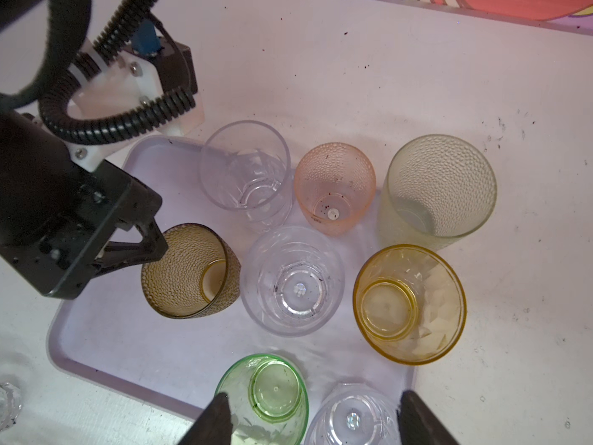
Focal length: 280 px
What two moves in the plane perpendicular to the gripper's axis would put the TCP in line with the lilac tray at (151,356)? 0.166 m to the left; 0.146 m down
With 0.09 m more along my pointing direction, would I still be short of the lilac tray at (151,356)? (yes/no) yes
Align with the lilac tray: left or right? left
